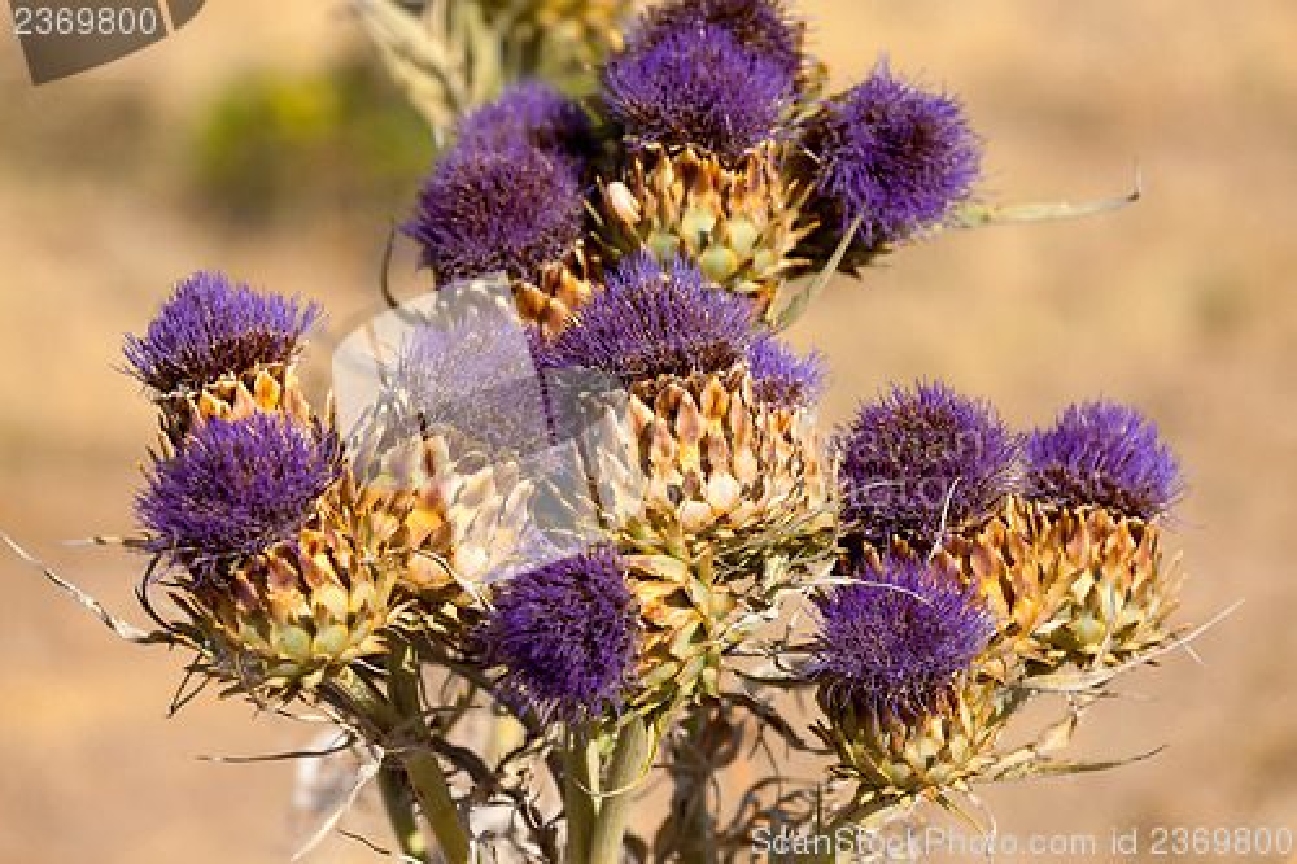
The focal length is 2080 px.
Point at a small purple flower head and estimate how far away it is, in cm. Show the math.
Location: (654, 325)
Edges: (543, 348), (753, 315)
Size in the image = sqrt((753 - 543)**2 + (348 - 315)**2) = 213 px
Real size ~ 5.0 cm
Distance from the camera = focal length * real size / size in the image = 2080 * 5.0 / 213 = 48.8 cm
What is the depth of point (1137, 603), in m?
0.544
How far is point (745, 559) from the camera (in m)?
0.503
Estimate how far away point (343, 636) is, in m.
0.478
